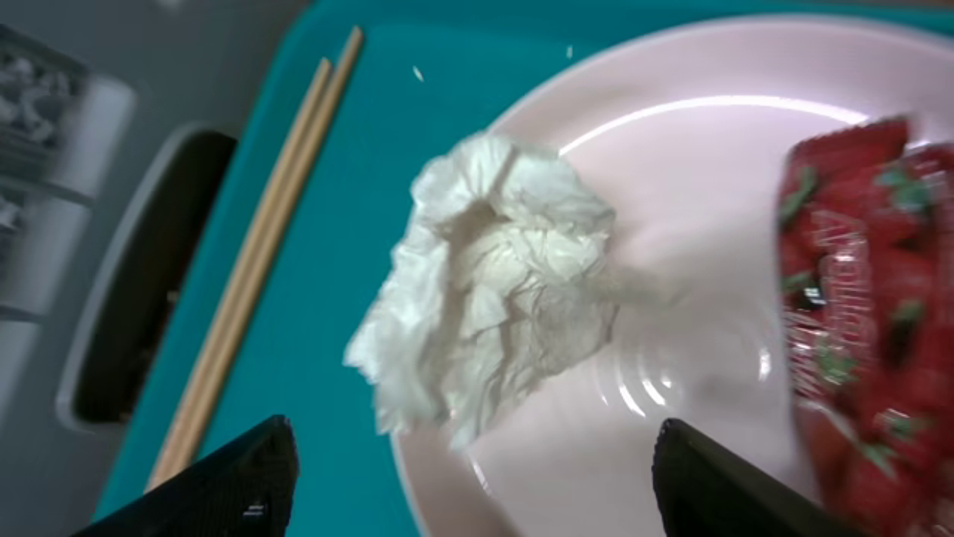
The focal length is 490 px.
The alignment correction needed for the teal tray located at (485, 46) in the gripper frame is 4 millimeters right and 71 millimeters up.
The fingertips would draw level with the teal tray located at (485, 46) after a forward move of 137 millimeters.
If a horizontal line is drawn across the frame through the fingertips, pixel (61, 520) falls below it.
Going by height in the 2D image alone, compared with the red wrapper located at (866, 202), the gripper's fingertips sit lower.
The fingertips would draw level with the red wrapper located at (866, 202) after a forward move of 39 millimeters.
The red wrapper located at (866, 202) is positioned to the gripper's right.
